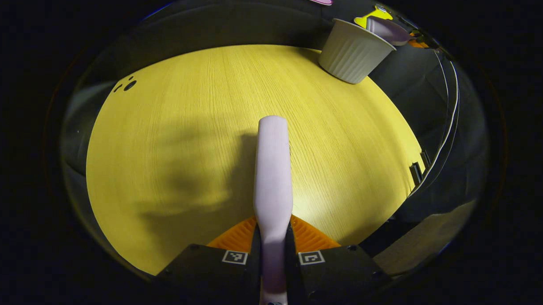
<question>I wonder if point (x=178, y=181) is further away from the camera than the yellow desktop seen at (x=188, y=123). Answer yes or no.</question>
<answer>No</answer>
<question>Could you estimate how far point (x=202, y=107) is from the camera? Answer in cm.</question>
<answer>20.5 centimetres</answer>
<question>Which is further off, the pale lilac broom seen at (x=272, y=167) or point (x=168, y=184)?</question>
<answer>Point (x=168, y=184)</answer>
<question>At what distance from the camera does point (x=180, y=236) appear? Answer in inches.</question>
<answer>5.2 inches</answer>
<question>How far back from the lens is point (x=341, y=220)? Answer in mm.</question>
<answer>183 millimetres</answer>
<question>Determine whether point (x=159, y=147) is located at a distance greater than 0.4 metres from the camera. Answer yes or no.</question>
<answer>No</answer>
